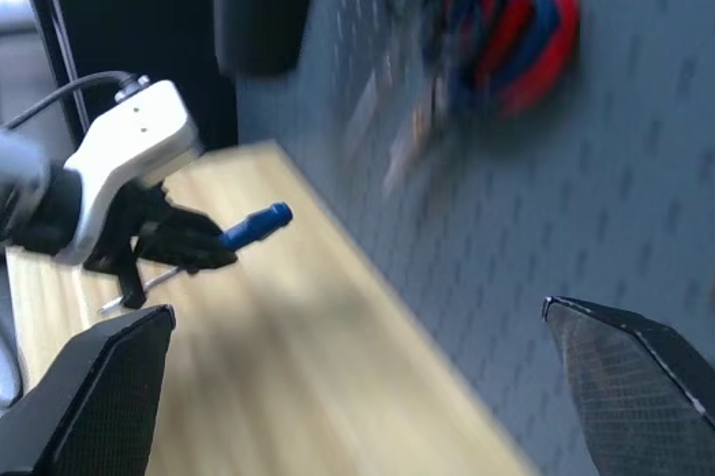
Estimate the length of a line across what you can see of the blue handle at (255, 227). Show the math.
Physical span ≈ 5.2 cm
Edge pixels: (224, 243), (290, 210)
Apparent span = √((290 − 224)² + (243 − 210)²) = 74 px
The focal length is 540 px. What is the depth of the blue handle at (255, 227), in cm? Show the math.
Distance = focal length × physical span / apparent span = 540 × 5.2 / 74 = 37.9 cm
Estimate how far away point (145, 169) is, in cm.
30.5
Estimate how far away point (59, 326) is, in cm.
42.5
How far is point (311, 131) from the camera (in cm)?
53.0
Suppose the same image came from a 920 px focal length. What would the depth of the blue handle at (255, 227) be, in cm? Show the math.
Distance = focal length × physical span / apparent span = 920 × 5.2 / 74 = 64.6 cm
